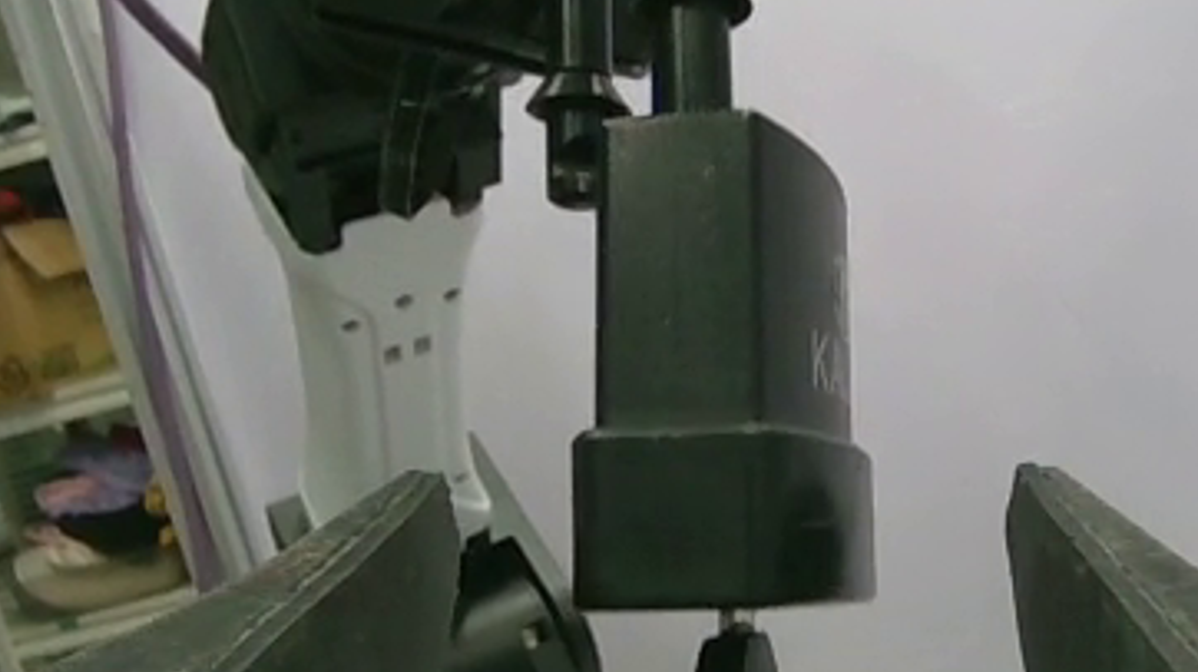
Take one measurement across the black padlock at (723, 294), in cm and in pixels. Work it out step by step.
Real size ≈ 5.3 cm
Edge pixels: (723, 110), (723, 607)
Size in the image = 607 - 110 = 497 px
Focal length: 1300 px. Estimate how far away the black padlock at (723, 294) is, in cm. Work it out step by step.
Depth = focal length · real size / size in the image = 1300 · 5.3 / 497 = 13.9 cm
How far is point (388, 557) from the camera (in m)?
0.122
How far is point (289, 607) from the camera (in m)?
0.101
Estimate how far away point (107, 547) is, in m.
2.246
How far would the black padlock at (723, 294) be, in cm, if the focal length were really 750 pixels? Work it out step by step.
Depth = focal length · real size / size in the image = 750 · 5.3 / 497 = 8.0 cm
